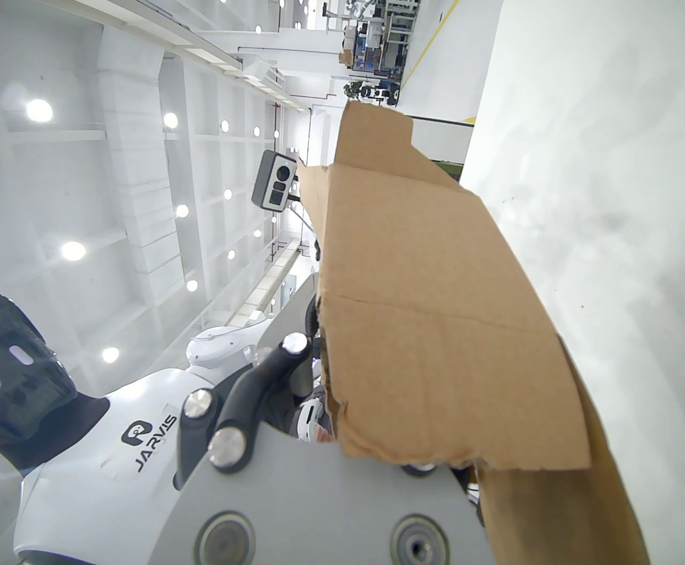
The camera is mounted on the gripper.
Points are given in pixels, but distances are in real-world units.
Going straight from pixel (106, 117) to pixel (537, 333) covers 536 cm.
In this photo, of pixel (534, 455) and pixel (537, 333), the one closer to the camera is pixel (534, 455).
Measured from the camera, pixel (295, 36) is 509 cm away.
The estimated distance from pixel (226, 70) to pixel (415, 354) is 684 cm.
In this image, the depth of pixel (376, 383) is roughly 6 cm.
